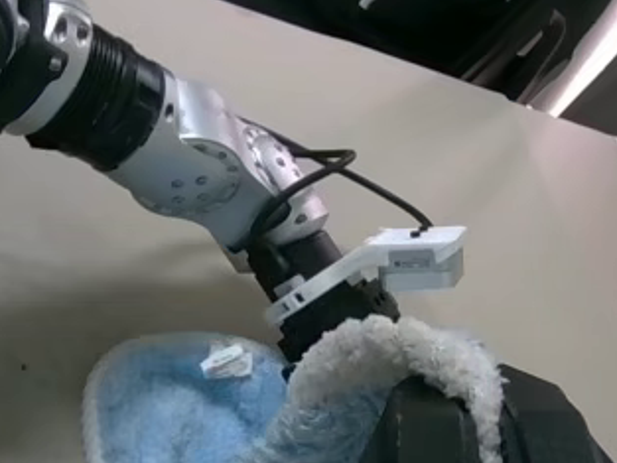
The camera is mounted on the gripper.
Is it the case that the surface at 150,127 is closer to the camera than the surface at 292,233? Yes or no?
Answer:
yes
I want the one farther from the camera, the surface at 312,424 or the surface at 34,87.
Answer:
surface at 34,87
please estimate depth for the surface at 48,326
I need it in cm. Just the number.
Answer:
40.1
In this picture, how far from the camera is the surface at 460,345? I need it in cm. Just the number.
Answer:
8.4
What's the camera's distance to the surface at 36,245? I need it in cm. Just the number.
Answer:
43.3
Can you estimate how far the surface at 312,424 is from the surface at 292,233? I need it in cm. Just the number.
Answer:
30.8
